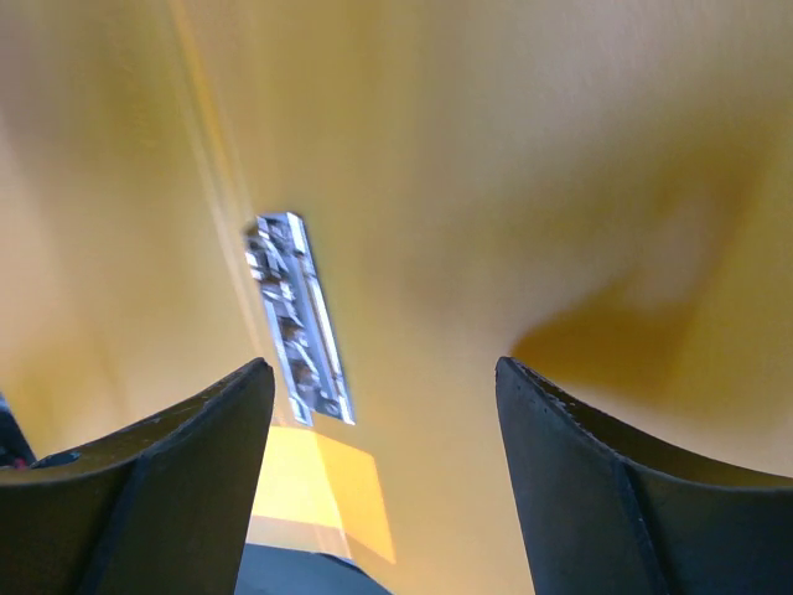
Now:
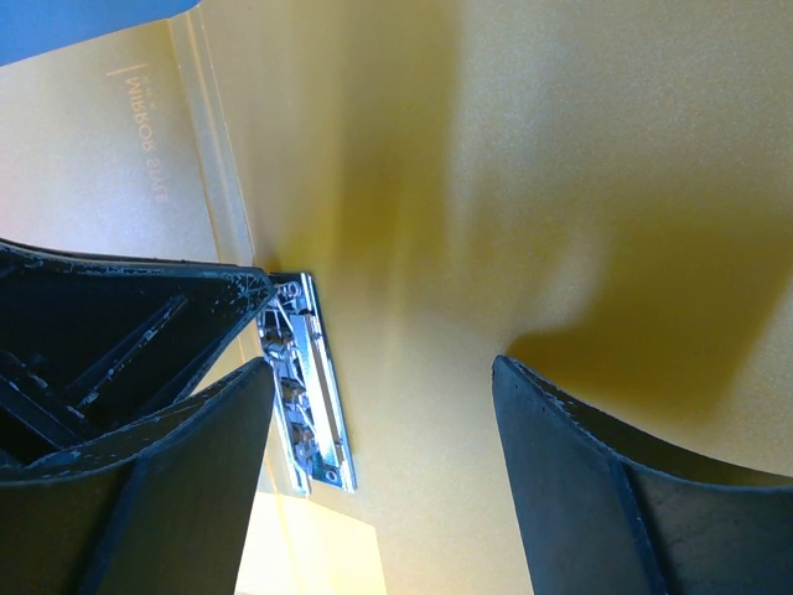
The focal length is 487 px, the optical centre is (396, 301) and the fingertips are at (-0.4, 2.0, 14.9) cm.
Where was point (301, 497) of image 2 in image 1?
[305, 429]
